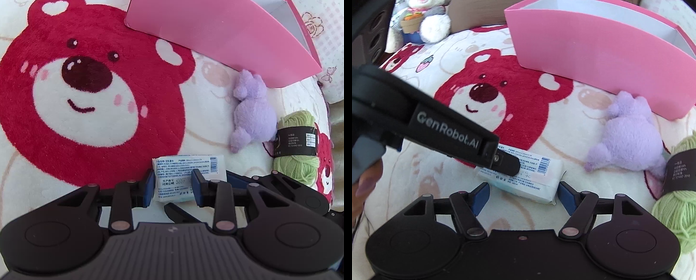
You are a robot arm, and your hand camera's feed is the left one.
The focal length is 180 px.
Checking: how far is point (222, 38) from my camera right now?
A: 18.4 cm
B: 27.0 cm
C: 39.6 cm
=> A: 18.4 cm
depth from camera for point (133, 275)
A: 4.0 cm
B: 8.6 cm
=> A: 4.0 cm
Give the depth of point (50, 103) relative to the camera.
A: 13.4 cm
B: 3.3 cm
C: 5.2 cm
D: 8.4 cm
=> A: 13.4 cm
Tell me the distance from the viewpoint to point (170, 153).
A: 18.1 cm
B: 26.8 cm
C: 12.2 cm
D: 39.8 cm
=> A: 18.1 cm
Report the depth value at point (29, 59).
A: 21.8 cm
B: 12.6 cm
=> B: 12.6 cm
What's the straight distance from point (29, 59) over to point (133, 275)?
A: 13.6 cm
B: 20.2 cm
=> B: 20.2 cm
